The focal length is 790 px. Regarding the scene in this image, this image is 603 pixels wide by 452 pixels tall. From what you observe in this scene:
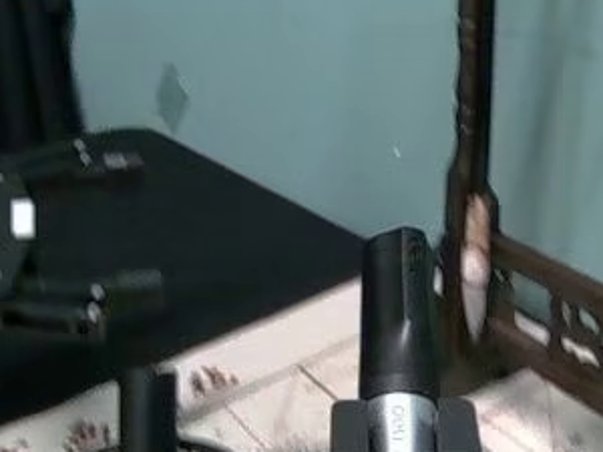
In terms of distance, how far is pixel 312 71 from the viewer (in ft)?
2.051

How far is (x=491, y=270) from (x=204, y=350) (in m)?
0.196

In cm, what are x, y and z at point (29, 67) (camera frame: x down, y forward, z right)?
(-19.0, 95.9, -32.3)

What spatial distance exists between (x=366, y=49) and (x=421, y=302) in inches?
16.39

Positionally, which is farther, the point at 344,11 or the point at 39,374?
the point at 344,11

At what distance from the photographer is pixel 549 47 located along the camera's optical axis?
0.435 metres

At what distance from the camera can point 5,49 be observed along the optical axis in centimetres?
92.1

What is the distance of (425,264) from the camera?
0.596ft

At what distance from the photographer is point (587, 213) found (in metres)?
0.449

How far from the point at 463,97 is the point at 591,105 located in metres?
0.116

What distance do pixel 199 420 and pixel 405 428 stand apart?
295 millimetres

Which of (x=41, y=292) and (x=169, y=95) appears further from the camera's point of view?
(x=169, y=95)

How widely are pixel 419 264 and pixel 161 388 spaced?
0.120 metres

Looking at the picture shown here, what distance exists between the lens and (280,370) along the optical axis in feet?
1.546

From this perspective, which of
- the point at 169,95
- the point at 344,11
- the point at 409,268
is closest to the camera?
the point at 409,268

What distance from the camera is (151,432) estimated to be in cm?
26.2

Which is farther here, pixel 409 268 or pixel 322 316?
pixel 322 316

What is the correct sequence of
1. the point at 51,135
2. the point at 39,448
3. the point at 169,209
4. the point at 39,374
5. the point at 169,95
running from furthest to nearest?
the point at 51,135 → the point at 169,95 → the point at 169,209 → the point at 39,374 → the point at 39,448

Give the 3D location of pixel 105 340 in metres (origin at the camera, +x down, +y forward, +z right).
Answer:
(0.070, 0.507, -0.120)

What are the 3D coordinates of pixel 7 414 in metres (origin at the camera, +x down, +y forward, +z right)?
(0.102, 0.450, -0.159)

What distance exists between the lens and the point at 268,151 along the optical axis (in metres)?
0.713

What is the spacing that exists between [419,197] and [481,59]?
0.245 m

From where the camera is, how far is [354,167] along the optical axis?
0.618m
